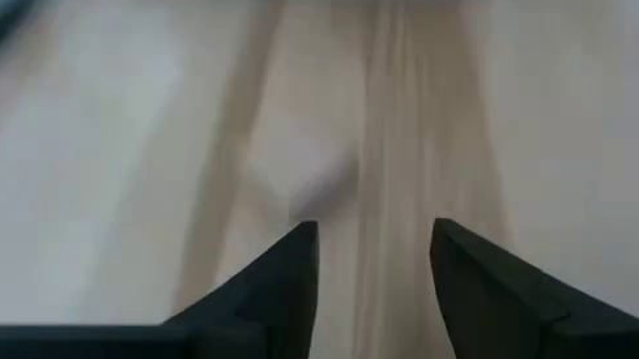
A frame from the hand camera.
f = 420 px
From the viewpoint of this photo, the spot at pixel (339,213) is 5.0in away.
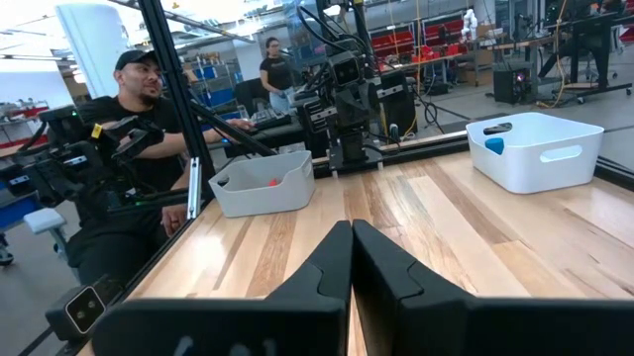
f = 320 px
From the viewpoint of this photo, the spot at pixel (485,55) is 153.3in away.
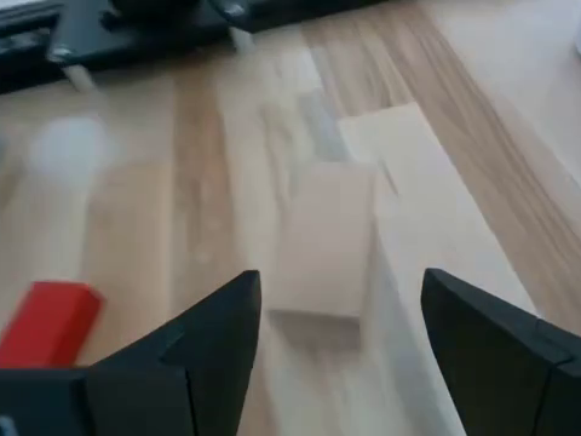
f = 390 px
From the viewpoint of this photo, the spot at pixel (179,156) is 7.5in away.
